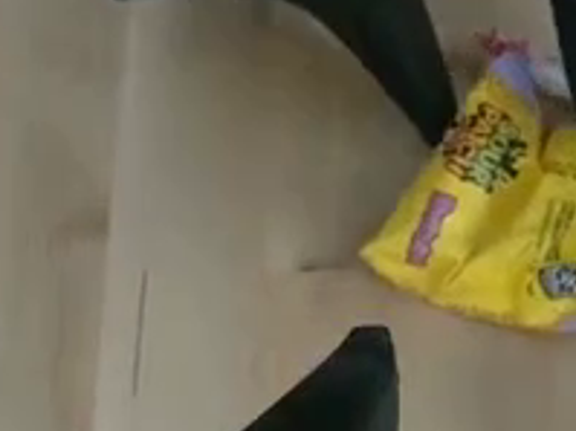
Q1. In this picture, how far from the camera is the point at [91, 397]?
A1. 27.1 cm

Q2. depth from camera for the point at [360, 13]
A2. 24.5 cm

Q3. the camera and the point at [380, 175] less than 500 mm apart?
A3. yes

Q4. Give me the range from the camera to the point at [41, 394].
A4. 27.4 cm

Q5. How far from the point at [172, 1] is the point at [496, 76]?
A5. 11.3 cm

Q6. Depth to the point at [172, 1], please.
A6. 31.1 cm

